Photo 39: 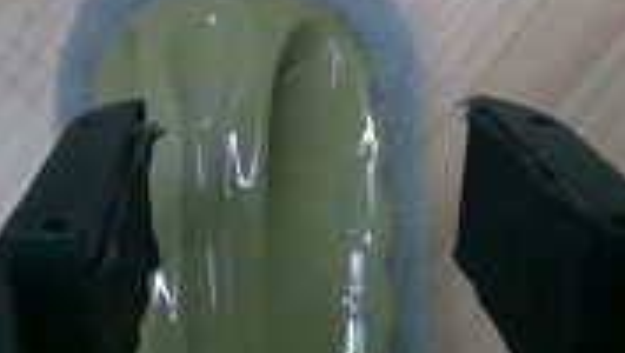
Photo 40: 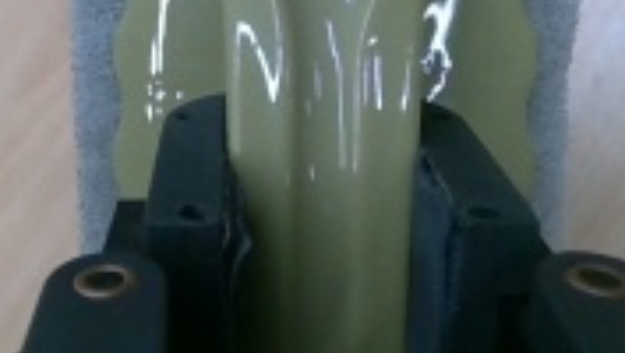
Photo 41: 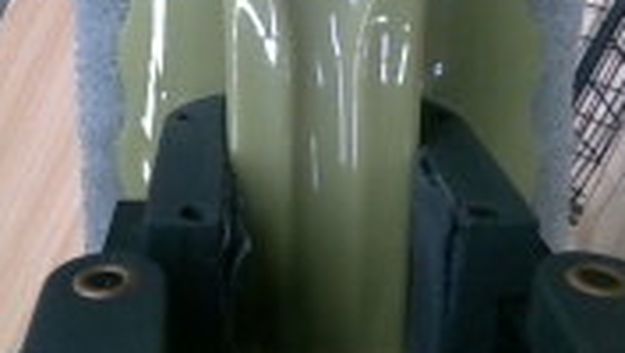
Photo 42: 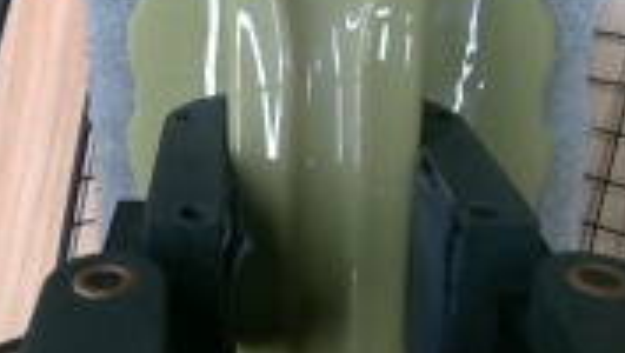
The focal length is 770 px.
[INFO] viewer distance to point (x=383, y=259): 4 inches
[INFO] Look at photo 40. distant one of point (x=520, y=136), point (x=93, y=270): point (x=520, y=136)
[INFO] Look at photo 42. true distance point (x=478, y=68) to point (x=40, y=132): 10 inches
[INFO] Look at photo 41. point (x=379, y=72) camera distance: 3 inches
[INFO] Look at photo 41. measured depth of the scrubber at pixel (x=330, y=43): 3 inches
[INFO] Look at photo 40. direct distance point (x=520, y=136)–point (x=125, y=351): 3 inches
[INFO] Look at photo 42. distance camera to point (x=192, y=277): 3 inches
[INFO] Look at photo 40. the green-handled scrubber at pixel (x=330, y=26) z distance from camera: 3 inches
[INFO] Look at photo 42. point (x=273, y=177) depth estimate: 3 inches
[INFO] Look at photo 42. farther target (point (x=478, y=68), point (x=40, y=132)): point (x=40, y=132)
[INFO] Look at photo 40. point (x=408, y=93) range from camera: 3 inches
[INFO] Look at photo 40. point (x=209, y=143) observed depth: 4 inches
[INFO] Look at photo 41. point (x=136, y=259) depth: 3 inches
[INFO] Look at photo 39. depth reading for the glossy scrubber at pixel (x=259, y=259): 5 inches
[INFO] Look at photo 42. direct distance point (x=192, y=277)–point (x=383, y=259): 1 inch
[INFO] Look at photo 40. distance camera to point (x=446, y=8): 4 inches
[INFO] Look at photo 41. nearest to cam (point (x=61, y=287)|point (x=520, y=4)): point (x=61, y=287)
